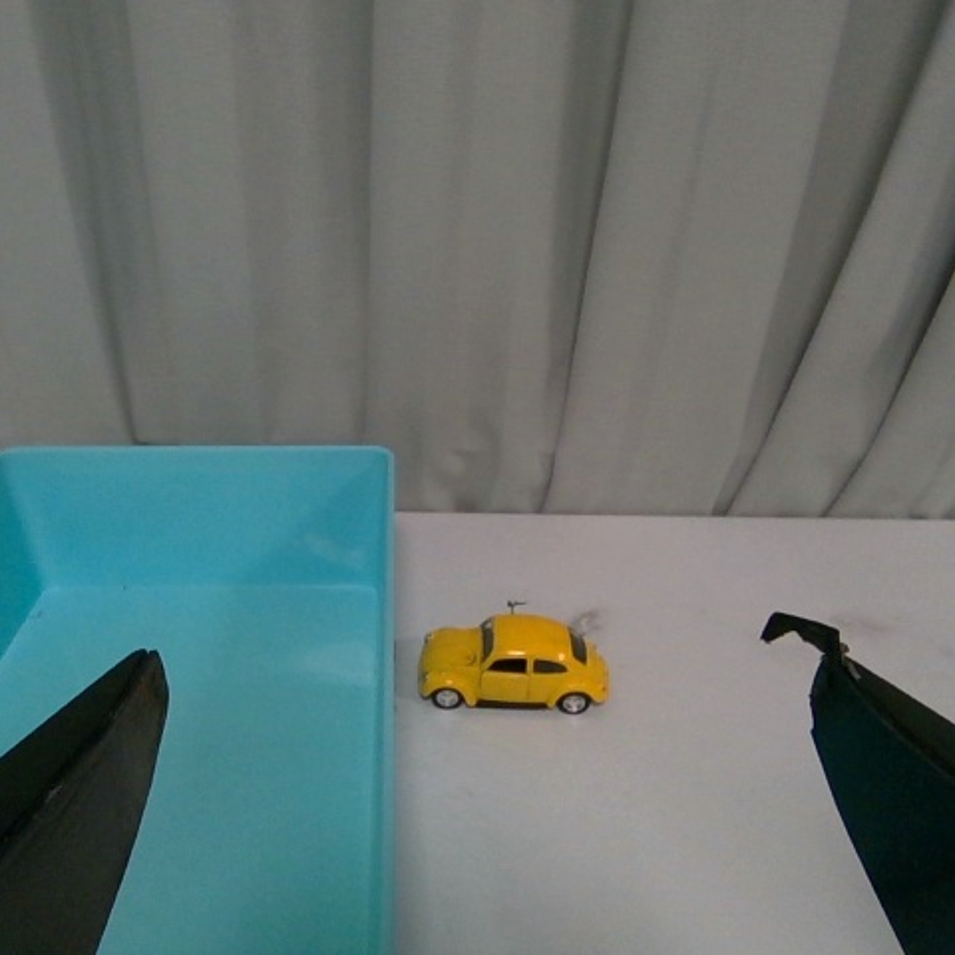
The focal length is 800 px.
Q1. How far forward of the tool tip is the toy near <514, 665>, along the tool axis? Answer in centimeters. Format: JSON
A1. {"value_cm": 24.4}

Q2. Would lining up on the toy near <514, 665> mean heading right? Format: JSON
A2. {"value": true}

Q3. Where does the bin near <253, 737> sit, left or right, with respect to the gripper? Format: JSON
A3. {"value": "left"}

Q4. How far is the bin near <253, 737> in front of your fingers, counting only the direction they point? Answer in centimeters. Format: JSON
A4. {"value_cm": 22.2}

